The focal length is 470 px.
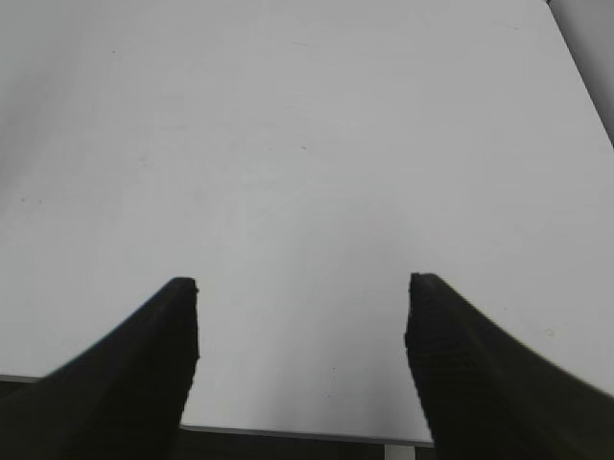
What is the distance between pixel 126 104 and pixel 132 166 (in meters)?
0.083

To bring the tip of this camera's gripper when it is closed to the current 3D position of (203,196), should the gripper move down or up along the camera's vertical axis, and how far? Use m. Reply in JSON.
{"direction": "up", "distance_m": 0.039}

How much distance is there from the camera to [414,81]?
1.638ft

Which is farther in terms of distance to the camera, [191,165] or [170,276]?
[191,165]

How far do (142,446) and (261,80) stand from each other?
0.457 metres

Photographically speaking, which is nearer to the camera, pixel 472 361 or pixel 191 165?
pixel 472 361

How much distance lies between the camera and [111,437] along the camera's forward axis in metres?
0.070

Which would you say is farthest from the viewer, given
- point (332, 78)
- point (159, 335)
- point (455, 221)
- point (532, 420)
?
point (332, 78)

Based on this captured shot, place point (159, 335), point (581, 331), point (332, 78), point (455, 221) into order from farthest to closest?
1. point (332, 78)
2. point (455, 221)
3. point (581, 331)
4. point (159, 335)

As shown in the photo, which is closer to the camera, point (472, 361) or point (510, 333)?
point (472, 361)

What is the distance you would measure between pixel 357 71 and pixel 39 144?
32.4cm

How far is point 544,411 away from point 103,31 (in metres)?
0.597

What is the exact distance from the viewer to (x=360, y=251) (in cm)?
37.7

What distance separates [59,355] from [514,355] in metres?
0.327

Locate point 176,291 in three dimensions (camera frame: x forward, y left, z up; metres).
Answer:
(0.106, 0.030, -0.018)

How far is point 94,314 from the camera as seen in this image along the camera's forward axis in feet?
1.124

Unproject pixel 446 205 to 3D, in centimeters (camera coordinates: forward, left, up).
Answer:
(40.8, -11.9, 0.6)

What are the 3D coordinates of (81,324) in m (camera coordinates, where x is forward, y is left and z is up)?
(0.338, 0.163, -0.080)

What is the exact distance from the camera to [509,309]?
349mm

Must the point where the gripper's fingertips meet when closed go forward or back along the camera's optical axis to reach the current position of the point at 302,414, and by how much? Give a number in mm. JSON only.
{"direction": "forward", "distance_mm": 183}

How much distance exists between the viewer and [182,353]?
106mm

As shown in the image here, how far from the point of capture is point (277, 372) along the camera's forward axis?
12.56 inches

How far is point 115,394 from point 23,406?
1.2cm

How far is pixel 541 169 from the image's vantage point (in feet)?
1.420

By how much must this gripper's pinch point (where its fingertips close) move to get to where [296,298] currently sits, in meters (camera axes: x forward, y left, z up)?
(0.230, 0.008, -0.039)

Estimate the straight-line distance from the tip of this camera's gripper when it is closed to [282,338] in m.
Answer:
0.222

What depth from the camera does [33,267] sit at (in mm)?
369
